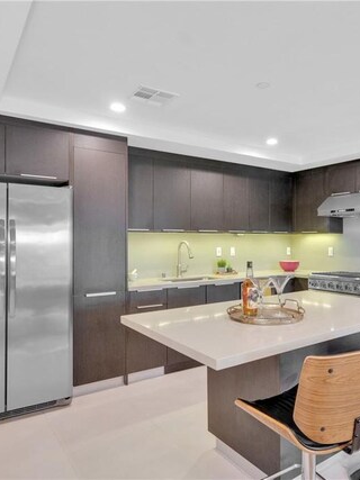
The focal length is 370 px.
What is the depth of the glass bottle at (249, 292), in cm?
209.2
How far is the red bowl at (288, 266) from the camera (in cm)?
530.1
